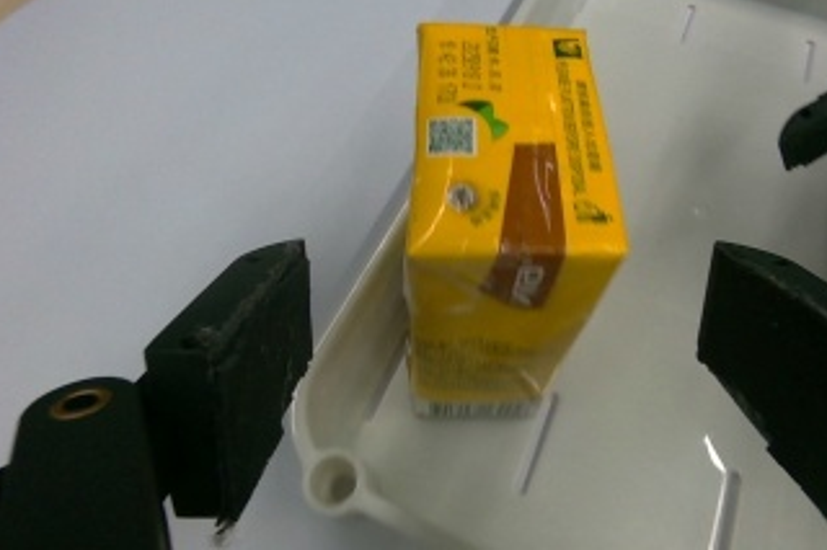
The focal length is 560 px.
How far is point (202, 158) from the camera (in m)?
0.243
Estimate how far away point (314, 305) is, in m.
0.213
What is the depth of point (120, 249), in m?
0.219
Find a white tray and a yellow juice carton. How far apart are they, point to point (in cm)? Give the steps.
White tray: pixel (737, 19), depth ≈ 29.9 cm
Yellow juice carton: pixel (515, 249), depth ≈ 10.6 cm
Difference in the image plane ≈ 18.4 cm
Depth difference = 29.9 - 10.6 = 19.3 cm
Distance = √(difference in the image plane² + depth difference²) = √(18.4² + 19.3²) = 26.7 cm
